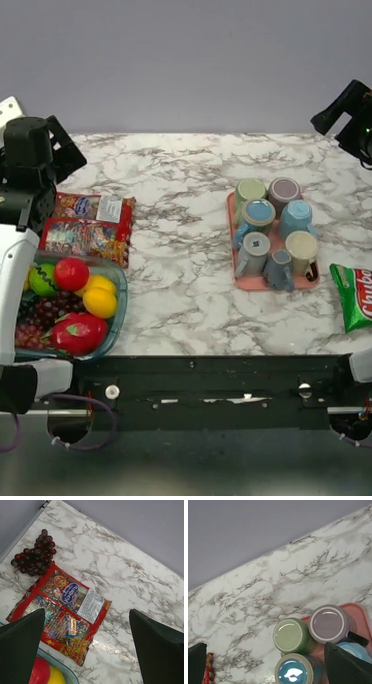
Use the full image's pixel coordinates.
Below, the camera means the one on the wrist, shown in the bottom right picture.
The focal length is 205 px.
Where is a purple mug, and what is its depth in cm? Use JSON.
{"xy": [330, 624], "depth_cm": 41.3}
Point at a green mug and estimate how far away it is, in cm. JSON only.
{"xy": [293, 635], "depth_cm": 44.5}
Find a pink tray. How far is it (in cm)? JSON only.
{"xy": [362, 610], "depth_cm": 46.0}
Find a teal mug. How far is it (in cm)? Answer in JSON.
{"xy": [293, 674], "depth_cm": 39.9}
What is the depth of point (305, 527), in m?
0.564
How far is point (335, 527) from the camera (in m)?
0.544
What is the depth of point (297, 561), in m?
0.583
